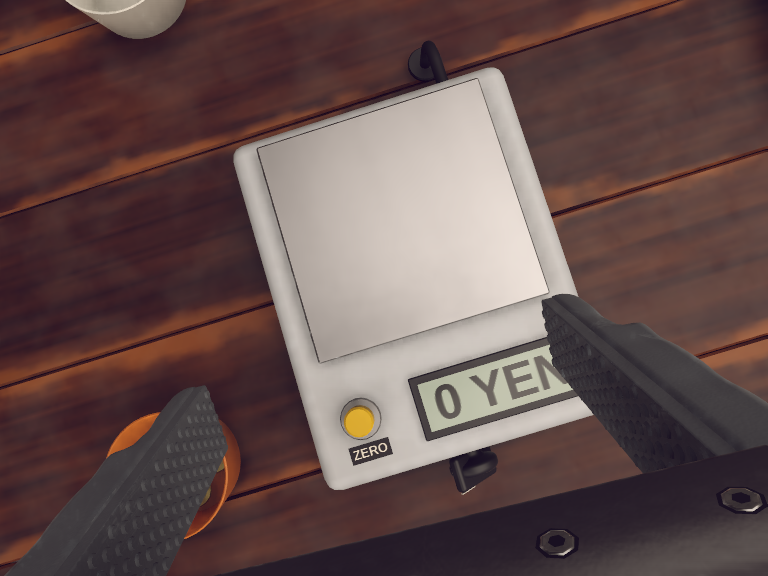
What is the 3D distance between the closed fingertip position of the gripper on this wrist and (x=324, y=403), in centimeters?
17.9

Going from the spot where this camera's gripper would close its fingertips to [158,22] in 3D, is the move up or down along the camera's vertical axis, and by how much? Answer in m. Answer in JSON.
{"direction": "up", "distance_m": 0.243}

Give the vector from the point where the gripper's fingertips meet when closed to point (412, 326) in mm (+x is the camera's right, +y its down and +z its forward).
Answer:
(19, -5, 164)

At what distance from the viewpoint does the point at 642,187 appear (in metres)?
0.440

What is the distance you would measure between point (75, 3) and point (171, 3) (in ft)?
0.230

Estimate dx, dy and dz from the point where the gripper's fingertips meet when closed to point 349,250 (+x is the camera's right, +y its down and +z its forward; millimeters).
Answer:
(-21, -52, 170)

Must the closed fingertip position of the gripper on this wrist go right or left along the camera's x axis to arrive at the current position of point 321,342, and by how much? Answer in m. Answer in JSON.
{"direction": "left", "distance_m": 0.038}

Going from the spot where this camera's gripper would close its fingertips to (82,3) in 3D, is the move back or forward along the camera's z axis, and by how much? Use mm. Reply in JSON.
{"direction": "forward", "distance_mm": 266}

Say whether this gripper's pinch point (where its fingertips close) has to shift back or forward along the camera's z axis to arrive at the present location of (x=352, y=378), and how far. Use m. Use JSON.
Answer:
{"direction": "forward", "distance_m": 0.170}

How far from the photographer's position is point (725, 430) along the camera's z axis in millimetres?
91

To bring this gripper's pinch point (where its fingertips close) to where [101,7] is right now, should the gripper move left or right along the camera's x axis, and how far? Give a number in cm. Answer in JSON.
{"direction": "left", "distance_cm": 23.6}

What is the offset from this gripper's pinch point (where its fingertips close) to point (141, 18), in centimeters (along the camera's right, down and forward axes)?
(-18.8, -23.9, 25.3)

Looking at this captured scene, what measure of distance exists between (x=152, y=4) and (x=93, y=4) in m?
0.078

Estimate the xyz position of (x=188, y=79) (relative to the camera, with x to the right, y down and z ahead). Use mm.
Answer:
(-162, -173, 465)

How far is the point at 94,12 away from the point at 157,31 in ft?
0.177

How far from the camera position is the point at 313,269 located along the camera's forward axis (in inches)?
13.91

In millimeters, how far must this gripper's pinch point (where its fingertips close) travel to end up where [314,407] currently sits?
182

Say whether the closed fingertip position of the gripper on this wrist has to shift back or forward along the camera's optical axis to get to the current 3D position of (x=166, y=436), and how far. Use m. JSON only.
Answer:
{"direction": "back", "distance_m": 0.034}

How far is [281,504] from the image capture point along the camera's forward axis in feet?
1.423

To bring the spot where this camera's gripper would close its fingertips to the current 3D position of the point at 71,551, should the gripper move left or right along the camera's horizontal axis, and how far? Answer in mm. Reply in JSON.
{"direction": "left", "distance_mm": 59}
